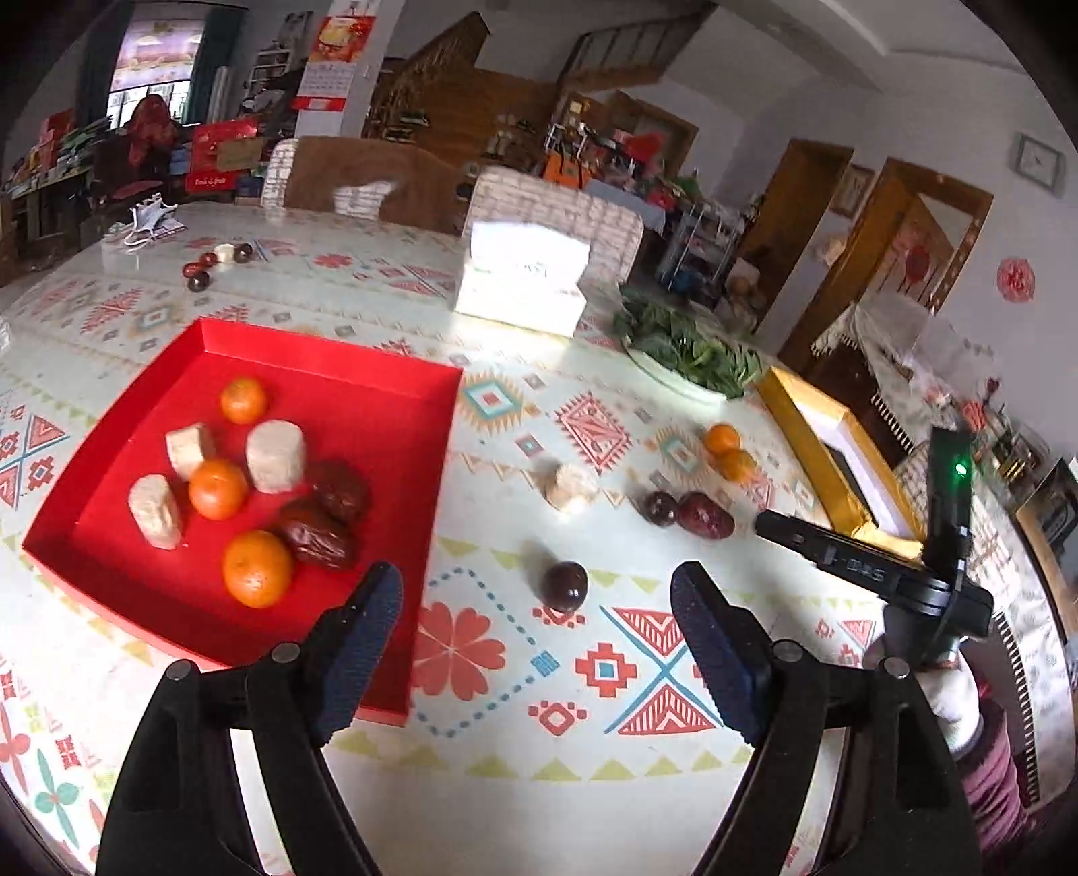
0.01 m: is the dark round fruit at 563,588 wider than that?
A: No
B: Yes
B: Yes
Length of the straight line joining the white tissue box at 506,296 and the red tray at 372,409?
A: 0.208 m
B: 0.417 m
A: 0.208 m
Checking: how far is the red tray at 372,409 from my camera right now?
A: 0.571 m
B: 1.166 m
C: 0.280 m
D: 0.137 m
C: 0.280 m
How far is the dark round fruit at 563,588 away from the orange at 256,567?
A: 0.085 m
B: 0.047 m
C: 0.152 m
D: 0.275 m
C: 0.152 m
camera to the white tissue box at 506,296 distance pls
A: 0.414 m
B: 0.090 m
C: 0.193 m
A: 0.414 m
